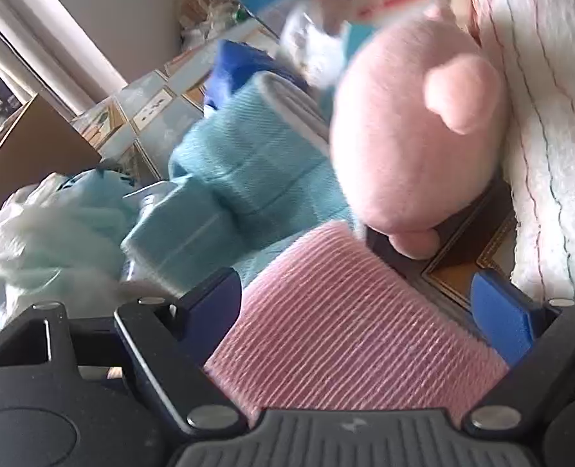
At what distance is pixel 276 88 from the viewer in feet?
0.760

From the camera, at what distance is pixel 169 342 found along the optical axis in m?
0.084

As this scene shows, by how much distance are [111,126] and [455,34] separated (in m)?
0.555

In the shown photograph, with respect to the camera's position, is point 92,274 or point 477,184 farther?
point 92,274

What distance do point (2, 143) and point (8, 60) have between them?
1.574 metres

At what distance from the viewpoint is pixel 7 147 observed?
45.7 cm

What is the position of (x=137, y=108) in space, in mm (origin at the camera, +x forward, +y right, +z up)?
(606, -204, 160)

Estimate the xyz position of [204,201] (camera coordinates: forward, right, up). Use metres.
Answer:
(0.274, -0.048, 0.018)

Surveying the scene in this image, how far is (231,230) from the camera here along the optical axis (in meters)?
0.274

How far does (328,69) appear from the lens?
0.889 ft

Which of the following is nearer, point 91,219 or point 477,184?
point 477,184

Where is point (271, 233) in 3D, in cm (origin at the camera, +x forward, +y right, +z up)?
(26.3, -0.9, 0.0)

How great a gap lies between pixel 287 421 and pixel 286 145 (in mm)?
195

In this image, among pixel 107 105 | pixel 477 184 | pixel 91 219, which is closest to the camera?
pixel 477 184

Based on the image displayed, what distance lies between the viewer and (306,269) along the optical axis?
18.2 cm

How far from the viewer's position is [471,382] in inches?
5.98

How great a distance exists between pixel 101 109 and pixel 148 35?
54.19 inches

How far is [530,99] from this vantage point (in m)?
0.168

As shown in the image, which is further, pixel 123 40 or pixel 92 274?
pixel 123 40

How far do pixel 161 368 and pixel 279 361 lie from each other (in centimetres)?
10.2

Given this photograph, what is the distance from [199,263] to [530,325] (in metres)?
0.200

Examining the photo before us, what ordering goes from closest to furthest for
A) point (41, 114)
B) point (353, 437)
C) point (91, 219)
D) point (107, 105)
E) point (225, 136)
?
point (353, 437)
point (225, 136)
point (91, 219)
point (41, 114)
point (107, 105)

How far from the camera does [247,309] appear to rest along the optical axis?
0.600 feet
